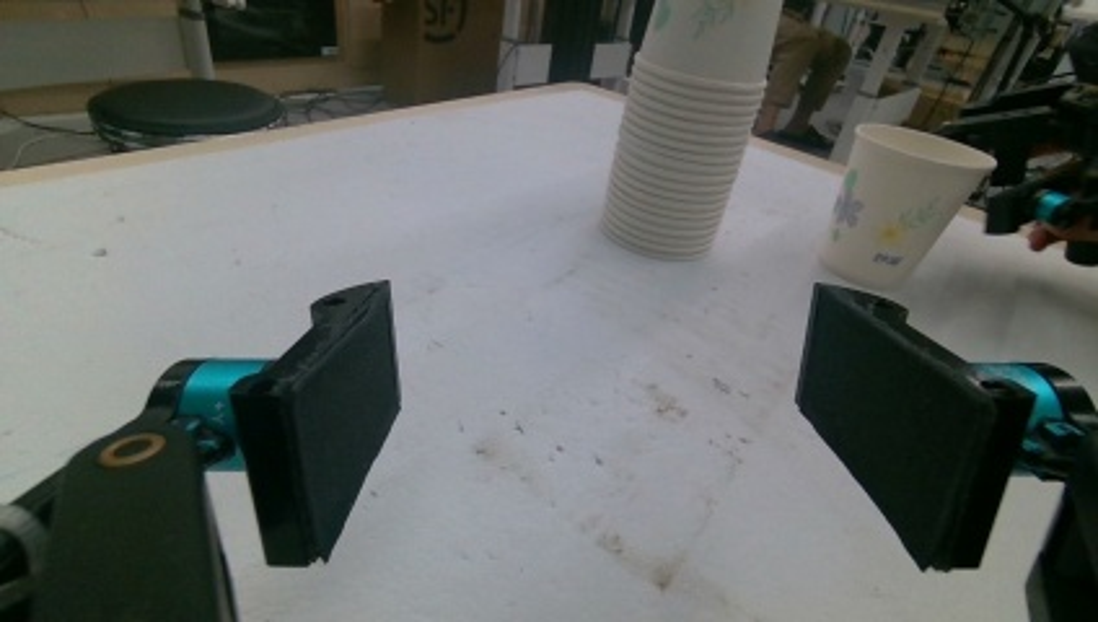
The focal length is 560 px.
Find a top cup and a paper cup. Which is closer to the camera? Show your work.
Top cup: at (710, 34), depth ~ 26.8 cm
Paper cup: at (912, 174), depth ~ 29.6 cm
Depths: 26.8 < 29.6
Closer to the camera: top cup
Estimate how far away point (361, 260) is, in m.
0.282
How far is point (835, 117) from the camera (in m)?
3.042
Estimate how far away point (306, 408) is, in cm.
7.0
